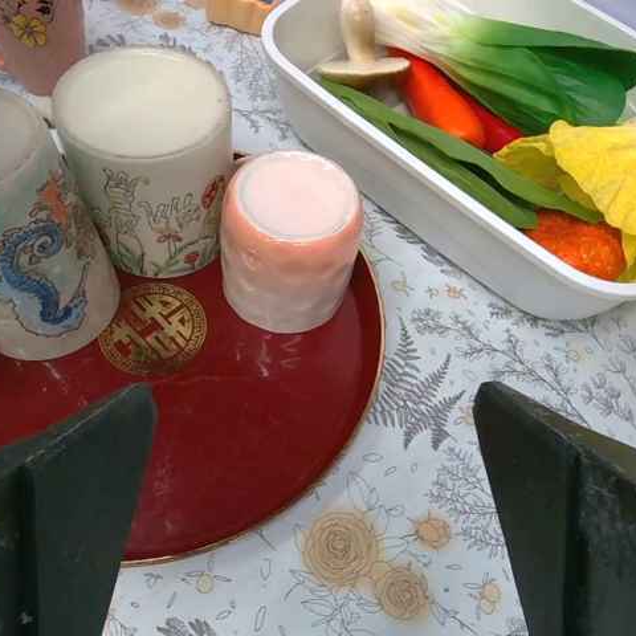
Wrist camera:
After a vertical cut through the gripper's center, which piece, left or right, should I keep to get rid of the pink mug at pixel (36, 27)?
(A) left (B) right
(B) right

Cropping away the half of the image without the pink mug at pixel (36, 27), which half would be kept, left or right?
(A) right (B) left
(B) left

